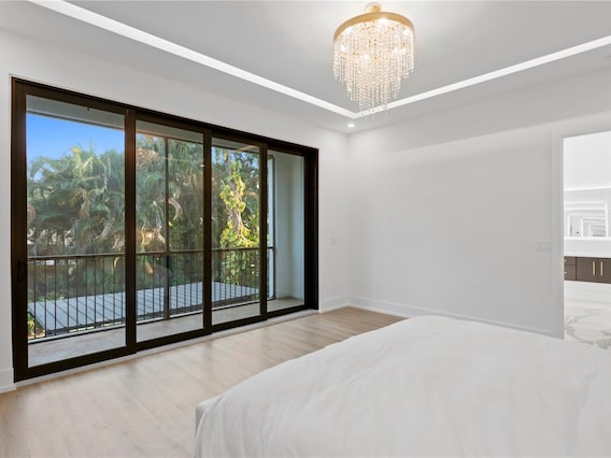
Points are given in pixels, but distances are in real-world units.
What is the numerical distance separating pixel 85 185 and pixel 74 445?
221 cm

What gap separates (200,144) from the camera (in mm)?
4026

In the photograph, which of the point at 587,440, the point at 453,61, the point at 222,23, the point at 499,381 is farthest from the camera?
the point at 453,61

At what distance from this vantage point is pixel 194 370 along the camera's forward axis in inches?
122

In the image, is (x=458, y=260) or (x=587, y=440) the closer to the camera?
(x=587, y=440)

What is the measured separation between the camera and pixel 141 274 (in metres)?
3.61

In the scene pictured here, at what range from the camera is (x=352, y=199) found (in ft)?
18.5

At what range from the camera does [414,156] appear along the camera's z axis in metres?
4.79

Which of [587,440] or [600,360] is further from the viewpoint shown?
[600,360]

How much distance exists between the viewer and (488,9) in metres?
2.45

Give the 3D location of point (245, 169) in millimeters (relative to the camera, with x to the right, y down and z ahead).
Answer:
(-792, -798, 4524)

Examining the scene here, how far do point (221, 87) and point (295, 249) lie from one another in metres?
2.58

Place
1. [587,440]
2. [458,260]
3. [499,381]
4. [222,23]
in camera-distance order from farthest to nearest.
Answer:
1. [458,260]
2. [222,23]
3. [499,381]
4. [587,440]

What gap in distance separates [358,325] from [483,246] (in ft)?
6.19

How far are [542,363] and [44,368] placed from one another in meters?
3.68

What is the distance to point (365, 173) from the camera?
5433 millimetres

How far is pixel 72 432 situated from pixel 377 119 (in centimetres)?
470

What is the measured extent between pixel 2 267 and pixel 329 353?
278cm

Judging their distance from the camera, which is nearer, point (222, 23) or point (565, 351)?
point (565, 351)

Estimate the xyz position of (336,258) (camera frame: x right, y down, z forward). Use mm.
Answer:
(512, 488, 5532)

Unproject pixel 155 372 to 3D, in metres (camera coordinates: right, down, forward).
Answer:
(-1.34, 1.29, 3.07)

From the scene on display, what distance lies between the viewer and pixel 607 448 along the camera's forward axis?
948mm

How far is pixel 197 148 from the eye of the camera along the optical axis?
4.00 metres
